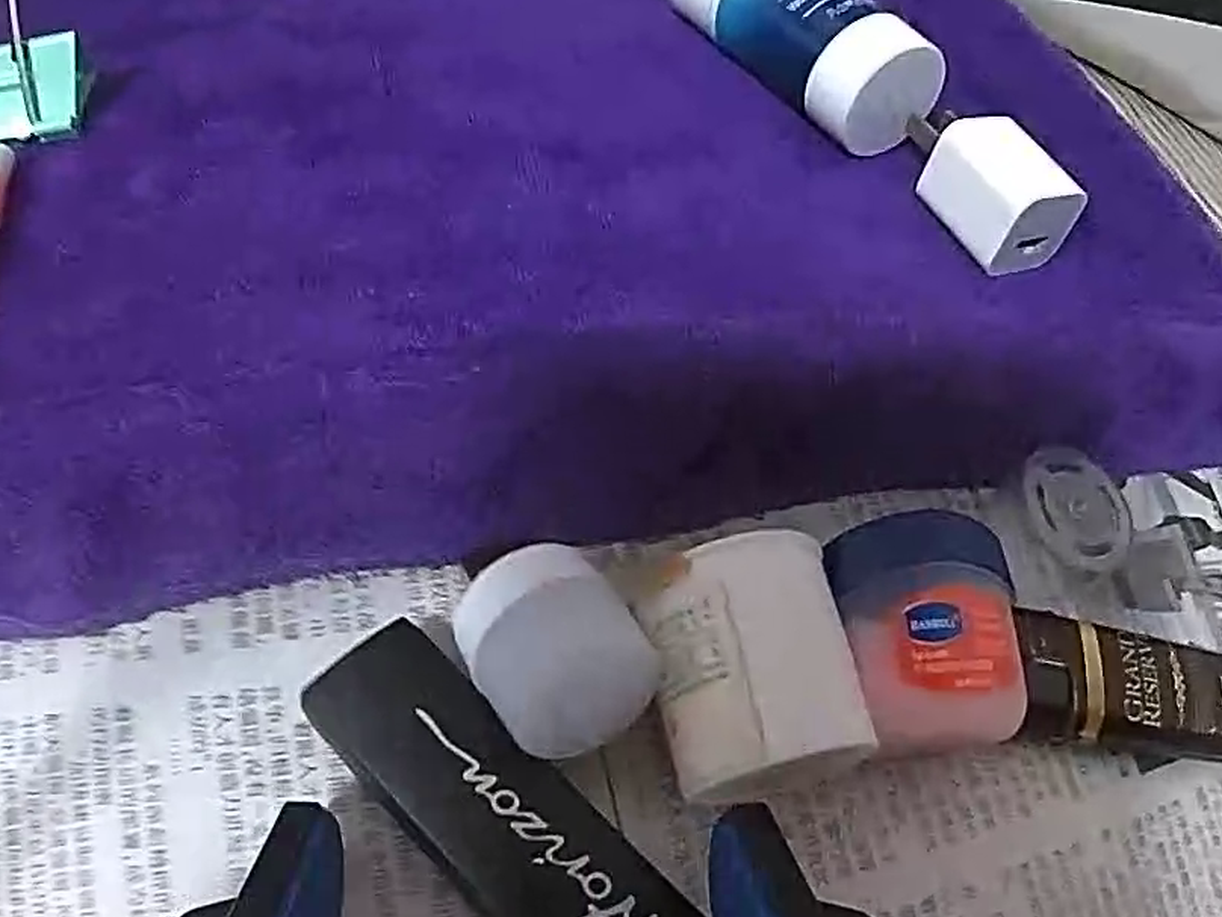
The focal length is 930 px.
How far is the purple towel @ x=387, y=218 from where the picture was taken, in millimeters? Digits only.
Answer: 176
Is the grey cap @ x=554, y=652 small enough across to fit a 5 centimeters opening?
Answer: yes
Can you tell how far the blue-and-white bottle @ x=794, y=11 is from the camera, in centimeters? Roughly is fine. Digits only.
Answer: 18
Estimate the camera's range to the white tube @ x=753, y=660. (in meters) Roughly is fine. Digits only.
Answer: 0.12
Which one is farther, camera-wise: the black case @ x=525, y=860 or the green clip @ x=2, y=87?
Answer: green clip
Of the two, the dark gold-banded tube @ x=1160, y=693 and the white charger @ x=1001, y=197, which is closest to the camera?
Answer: dark gold-banded tube
